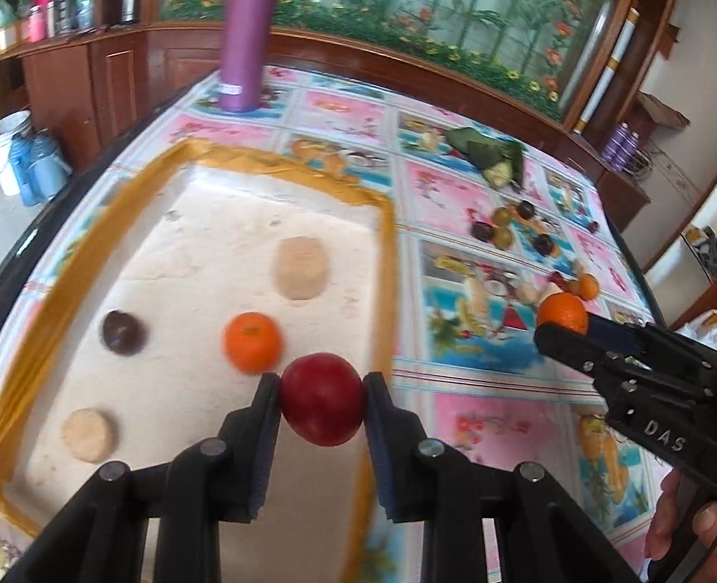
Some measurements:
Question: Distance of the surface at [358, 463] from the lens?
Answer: 170 mm

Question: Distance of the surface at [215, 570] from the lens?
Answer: 40 mm

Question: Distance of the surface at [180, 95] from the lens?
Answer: 363 mm

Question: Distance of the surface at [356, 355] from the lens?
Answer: 216 mm

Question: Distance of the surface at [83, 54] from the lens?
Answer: 702 mm

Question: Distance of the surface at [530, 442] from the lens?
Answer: 214 mm

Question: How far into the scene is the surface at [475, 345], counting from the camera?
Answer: 255 mm

